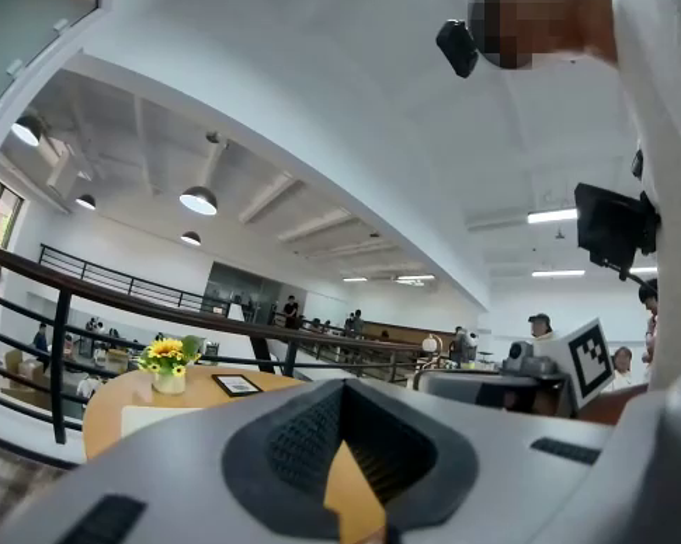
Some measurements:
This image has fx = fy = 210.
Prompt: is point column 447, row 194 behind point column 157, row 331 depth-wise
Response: no

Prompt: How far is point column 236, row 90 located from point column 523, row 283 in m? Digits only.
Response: 6.75

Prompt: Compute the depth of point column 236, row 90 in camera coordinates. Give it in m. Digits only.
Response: 1.02

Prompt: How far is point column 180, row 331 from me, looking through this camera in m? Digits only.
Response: 4.59

